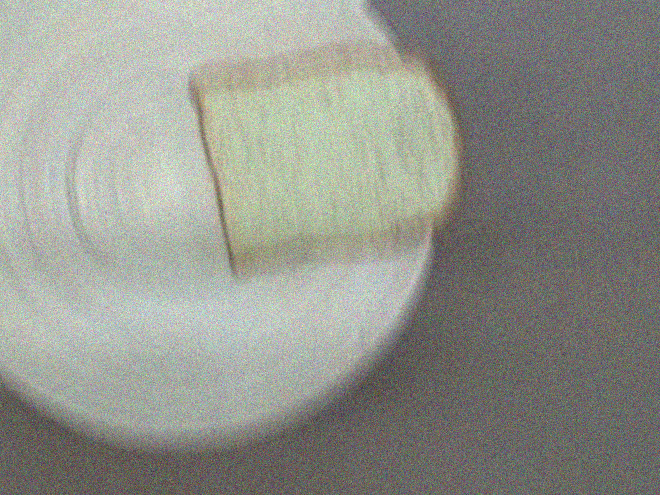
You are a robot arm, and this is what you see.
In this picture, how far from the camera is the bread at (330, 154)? That's 51.0 cm.
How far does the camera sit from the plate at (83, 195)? Looks like 53.7 cm.
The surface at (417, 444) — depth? It's 60.5 cm away.
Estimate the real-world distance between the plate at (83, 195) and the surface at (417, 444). ~26.4 cm
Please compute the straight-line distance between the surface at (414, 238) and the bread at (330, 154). They're about 7.1 cm apart.
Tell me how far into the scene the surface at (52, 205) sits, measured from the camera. Somewhere near 53.5 cm.
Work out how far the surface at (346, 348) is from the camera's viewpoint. It's about 54.7 cm away.
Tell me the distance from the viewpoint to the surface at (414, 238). The depth is 53.4 cm.
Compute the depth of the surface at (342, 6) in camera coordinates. 49.9 cm or so.
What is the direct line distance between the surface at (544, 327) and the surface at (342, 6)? approx 24.1 cm
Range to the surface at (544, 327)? It's 59.5 cm away.
